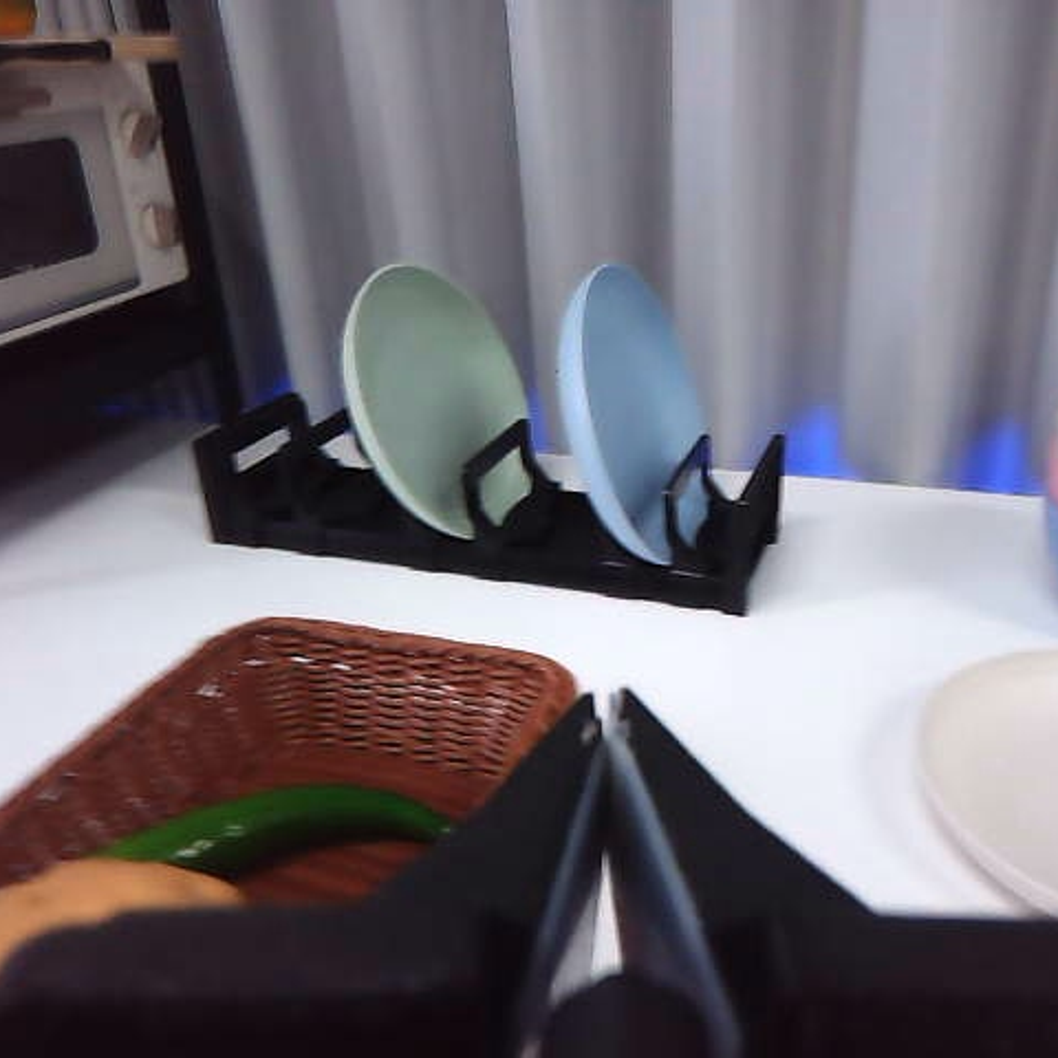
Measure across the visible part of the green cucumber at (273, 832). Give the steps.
Physical size ≈ 2.6 cm
Endpoints: (266, 792), (278, 855)
Size in the image = √((278 − 266)² + (855 − 792)²) = 64 px
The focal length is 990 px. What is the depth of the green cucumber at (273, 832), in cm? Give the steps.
Depth = focal length × physical size ÷ size in the image = 990 × 2.6 ÷ 64 = 40.2 cm
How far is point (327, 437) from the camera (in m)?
0.750
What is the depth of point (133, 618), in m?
0.643
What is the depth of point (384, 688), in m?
0.489
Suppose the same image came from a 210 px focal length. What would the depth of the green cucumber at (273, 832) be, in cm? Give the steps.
Depth = focal length × physical size ÷ size in the image = 210 × 2.6 ÷ 64 = 8.5 cm
